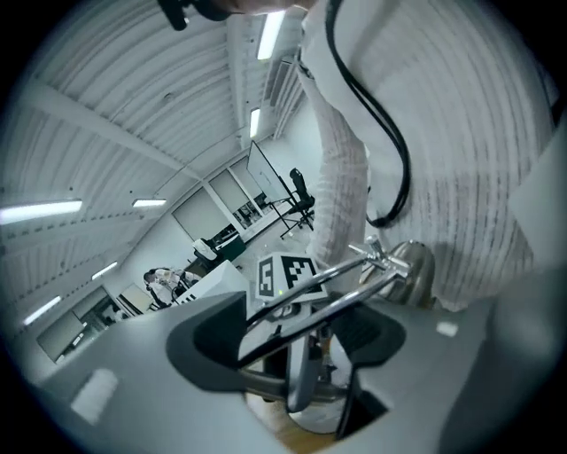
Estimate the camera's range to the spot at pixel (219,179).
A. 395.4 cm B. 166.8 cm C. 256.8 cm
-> A
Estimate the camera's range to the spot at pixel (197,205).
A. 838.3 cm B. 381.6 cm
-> B
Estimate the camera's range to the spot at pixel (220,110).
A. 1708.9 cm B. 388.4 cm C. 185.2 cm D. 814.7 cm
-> C
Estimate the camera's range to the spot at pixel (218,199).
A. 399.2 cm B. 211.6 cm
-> A
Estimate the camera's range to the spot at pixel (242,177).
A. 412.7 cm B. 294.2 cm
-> A
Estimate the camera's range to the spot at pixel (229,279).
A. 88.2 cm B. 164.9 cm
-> B
